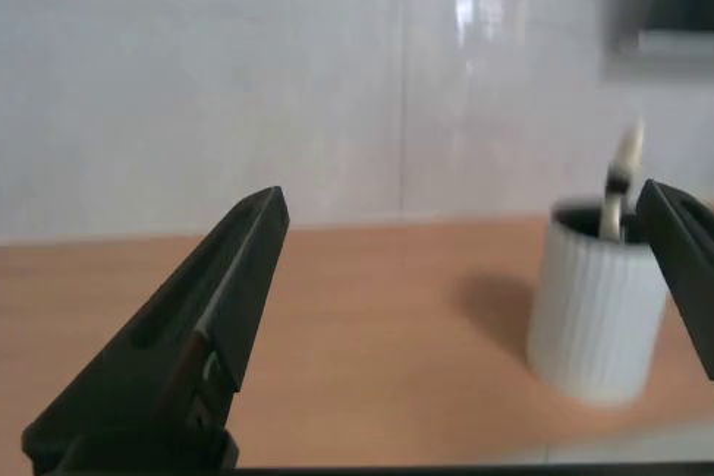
- Find the depth of the white holder seen at (601, 293).
(a) 19 inches (b) 26 inches (c) 52 inches (d) 37 inches
- (a)
- I'm curious how wide the white holder seen at (601, 293) is.
(a) 5 inches (b) 3 inches
- (a)
